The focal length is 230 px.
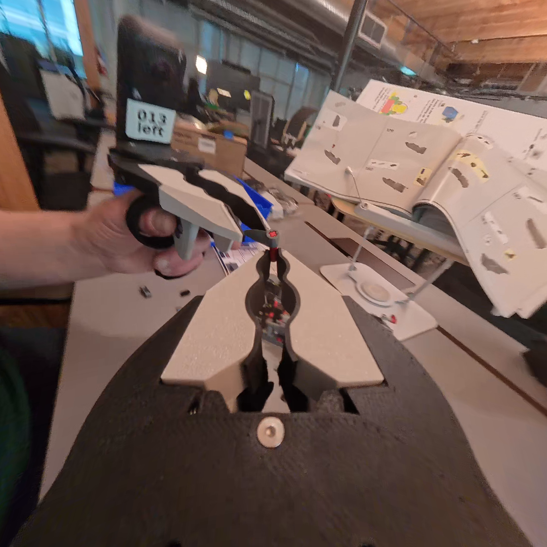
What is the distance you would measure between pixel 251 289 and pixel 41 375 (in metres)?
0.350

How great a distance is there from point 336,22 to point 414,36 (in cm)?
199.6

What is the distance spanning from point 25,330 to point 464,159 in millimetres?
717

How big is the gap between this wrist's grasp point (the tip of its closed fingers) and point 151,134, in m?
0.171

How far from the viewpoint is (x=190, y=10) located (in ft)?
15.417

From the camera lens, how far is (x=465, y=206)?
33.0cm

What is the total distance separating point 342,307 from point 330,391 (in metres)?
0.034

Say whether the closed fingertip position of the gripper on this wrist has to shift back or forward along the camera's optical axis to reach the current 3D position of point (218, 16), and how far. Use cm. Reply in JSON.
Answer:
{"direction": "forward", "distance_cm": 460.6}

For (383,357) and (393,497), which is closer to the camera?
(393,497)

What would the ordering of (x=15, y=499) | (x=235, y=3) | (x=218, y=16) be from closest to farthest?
1. (x=15, y=499)
2. (x=235, y=3)
3. (x=218, y=16)

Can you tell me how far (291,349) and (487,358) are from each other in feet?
1.769

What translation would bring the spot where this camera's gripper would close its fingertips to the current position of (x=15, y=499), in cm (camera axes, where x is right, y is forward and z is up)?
(-21.6, 3.9, -20.4)

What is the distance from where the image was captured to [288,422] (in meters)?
0.051

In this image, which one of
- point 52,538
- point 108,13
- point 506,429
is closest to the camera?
point 52,538

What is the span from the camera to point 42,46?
371.5 centimetres

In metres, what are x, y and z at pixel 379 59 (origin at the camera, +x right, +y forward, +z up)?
(2.293, 4.984, 4.644)

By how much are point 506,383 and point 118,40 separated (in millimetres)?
645

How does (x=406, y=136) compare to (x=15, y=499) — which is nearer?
(x=15, y=499)

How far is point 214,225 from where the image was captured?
14.2 centimetres

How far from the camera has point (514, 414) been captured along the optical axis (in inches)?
13.06

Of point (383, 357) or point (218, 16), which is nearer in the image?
point (383, 357)

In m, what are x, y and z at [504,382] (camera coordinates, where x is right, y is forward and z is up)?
(0.384, 0.381, -0.180)

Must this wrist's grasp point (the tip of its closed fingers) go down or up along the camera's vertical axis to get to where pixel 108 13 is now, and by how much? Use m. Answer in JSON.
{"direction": "up", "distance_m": 4.490}

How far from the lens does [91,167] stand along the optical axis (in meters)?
1.031

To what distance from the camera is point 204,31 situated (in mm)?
4884

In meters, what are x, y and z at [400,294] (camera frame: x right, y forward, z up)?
(0.290, 0.526, -0.049)

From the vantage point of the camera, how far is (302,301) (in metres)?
0.091
